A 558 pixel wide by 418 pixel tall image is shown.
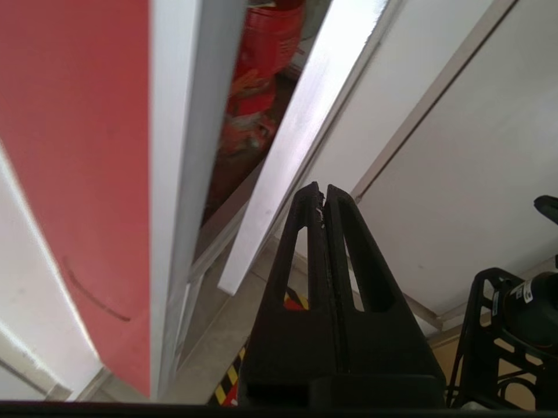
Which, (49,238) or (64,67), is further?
(49,238)

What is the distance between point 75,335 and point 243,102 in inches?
19.55

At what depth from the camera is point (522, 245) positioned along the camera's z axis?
3.301 ft

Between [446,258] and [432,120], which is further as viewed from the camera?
[446,258]

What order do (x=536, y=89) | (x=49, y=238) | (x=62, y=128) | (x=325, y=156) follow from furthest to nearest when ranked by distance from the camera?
1. (x=325, y=156)
2. (x=536, y=89)
3. (x=49, y=238)
4. (x=62, y=128)

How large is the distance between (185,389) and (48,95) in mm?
1171

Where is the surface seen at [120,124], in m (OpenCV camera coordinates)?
(-0.083, -0.044, 0.200)

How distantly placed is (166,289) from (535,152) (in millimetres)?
849

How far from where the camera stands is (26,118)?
0.797 feet

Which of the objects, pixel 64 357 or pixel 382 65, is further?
pixel 382 65

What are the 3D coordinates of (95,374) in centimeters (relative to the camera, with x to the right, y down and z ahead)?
(-40.3, 36.3, 83.1)

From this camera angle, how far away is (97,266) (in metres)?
0.361

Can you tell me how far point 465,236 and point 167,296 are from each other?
37.35 inches

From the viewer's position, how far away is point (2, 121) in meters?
0.260

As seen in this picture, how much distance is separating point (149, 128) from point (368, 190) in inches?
36.92

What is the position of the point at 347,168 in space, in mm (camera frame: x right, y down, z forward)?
(186, -112, 1030)

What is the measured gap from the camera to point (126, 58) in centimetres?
16.7

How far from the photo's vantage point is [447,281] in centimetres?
121.9

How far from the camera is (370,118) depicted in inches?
35.41

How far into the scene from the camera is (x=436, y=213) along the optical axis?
3.384ft

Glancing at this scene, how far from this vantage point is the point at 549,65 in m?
0.701

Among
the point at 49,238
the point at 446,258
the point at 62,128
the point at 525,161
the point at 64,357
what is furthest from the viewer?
the point at 446,258

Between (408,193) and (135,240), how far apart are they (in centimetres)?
87.1
